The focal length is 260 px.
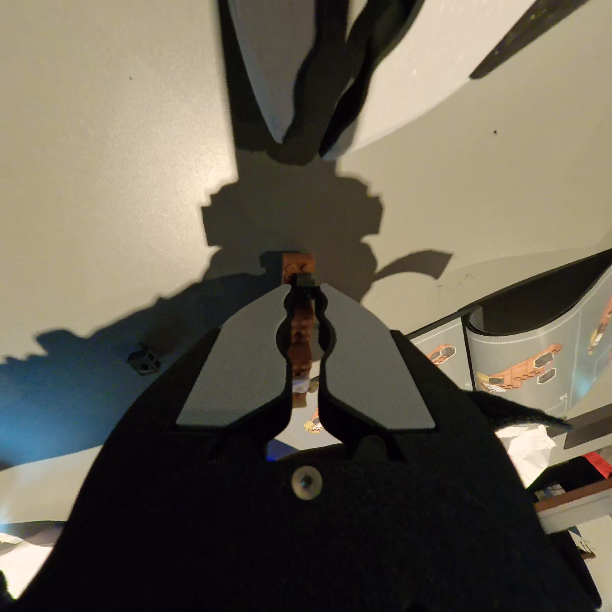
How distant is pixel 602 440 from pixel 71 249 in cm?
72.5

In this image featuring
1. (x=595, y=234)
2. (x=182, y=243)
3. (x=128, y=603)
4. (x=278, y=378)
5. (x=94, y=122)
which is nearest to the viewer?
(x=128, y=603)

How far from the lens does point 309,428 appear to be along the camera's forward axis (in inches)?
10.03

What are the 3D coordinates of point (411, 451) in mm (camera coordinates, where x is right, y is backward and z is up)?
(24, -59, -33)

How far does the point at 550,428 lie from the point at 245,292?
1.530 feet

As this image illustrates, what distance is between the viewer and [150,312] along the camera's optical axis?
156mm

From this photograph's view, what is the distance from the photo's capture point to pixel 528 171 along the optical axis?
5.57 inches

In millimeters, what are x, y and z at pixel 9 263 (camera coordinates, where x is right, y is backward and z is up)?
(-147, -128, 21)

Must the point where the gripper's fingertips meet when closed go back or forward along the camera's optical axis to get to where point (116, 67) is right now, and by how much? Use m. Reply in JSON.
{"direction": "back", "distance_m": 0.049}

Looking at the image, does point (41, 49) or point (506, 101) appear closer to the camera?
point (41, 49)

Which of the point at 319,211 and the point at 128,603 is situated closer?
the point at 128,603

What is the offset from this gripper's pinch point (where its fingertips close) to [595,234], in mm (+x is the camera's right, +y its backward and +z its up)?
(196, -30, 39)

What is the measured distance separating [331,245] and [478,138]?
0.290ft

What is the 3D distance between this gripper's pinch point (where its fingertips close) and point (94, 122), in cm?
11.3

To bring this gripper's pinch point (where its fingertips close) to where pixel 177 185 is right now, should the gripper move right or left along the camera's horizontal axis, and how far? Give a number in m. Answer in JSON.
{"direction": "left", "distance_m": 0.060}

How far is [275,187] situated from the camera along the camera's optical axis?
5.00 inches

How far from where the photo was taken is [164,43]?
0.093 meters

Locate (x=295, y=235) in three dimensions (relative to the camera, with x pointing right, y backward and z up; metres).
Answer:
(-0.006, -0.143, 0.039)

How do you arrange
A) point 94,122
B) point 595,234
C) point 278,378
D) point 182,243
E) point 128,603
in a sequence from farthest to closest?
point 595,234 → point 182,243 → point 94,122 → point 278,378 → point 128,603

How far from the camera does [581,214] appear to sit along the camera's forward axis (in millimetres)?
163

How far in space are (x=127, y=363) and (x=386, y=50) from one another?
0.193 m

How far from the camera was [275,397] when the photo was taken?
7.0cm

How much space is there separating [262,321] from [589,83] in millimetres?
189

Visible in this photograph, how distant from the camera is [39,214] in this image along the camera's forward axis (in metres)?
0.118

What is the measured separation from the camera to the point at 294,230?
0.462ft

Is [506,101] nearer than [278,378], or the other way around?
[278,378]

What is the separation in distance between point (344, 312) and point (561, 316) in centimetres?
15.7
